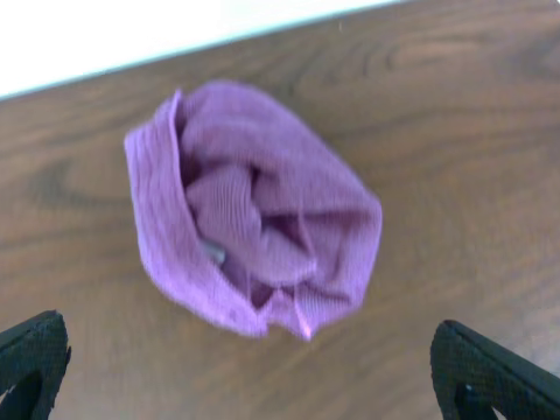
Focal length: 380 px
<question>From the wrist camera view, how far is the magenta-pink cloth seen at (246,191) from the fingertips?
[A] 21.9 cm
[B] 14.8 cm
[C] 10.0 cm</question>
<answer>C</answer>
